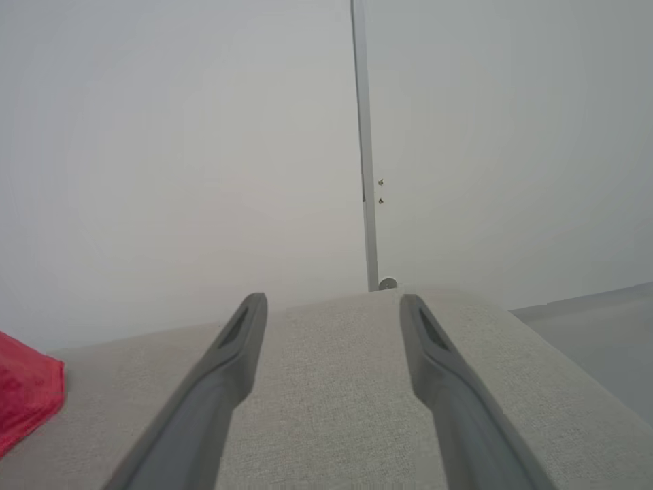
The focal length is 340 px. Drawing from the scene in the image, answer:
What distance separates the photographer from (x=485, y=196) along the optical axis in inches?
28.11

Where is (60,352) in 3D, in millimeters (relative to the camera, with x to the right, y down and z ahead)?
(-371, 150, 460)

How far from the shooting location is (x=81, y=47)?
0.463 m

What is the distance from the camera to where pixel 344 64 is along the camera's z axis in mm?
553

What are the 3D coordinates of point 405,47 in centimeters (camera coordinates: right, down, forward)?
(13.5, -33.8, 57.0)

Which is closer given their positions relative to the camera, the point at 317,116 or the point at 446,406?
the point at 446,406

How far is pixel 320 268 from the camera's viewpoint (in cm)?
67.2

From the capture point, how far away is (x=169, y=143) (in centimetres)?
53.3

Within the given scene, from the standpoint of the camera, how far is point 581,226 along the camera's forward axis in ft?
2.642

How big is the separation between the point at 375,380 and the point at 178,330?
0.943ft

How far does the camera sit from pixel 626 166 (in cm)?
77.3

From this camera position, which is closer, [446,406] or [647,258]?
[446,406]

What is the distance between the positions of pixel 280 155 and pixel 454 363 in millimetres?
545

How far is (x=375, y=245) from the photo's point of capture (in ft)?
2.271

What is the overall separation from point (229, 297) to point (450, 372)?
61.7 centimetres

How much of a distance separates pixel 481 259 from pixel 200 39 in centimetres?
69.5

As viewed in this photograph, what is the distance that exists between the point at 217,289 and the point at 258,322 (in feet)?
1.878

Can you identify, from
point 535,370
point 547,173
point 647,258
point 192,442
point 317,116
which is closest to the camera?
point 192,442

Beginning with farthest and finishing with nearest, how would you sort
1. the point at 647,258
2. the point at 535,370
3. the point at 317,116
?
the point at 647,258
the point at 317,116
the point at 535,370

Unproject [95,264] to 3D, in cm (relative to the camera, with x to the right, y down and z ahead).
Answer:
(-39.5, 3.3, 57.1)

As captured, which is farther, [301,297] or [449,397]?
[301,297]

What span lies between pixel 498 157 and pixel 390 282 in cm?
34.2

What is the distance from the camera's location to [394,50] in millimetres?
567
